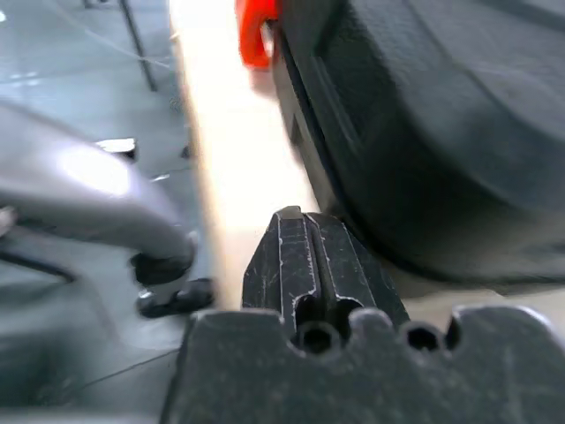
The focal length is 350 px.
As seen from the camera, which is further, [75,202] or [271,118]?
[75,202]

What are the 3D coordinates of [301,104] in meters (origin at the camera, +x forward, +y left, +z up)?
(0.123, -0.007, 0.036)

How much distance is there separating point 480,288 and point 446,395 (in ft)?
0.251

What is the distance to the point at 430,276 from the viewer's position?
3.53 inches

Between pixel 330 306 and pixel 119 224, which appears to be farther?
pixel 119 224

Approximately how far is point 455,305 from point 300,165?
2.93 inches

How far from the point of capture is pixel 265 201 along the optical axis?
13.2 centimetres

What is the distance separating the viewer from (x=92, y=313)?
2.578 feet

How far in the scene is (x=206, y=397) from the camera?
4.2cm

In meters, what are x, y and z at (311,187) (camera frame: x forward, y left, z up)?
(0.135, -0.012, 0.008)

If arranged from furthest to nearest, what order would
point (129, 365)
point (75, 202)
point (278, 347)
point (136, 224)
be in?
point (129, 365) > point (136, 224) > point (75, 202) > point (278, 347)

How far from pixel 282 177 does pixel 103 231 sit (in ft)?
0.896

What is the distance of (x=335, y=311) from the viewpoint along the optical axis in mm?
62

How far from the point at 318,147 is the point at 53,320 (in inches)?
34.81

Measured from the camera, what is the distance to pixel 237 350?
1.87 inches

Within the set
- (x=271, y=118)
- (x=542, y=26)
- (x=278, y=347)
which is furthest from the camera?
(x=271, y=118)

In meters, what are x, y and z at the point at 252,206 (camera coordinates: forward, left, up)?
(0.131, 0.011, 0.001)

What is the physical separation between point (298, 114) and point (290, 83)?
0.042 feet

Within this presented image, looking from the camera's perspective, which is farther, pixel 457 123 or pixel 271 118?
pixel 271 118

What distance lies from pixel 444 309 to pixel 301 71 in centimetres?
9.1

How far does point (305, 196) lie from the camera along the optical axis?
13.4 cm

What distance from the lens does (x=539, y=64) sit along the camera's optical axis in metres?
0.093

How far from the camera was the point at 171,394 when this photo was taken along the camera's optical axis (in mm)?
43
